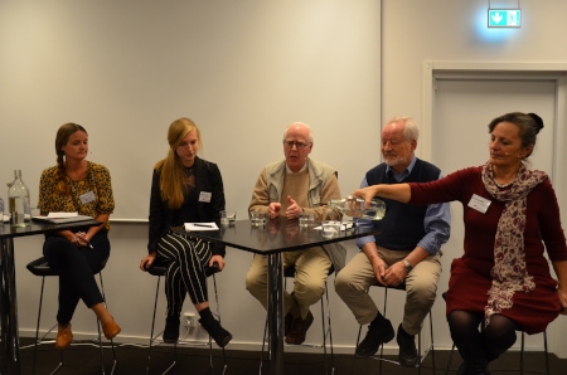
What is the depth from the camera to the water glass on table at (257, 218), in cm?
282.9
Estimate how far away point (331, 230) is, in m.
2.500
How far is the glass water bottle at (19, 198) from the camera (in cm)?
300.0
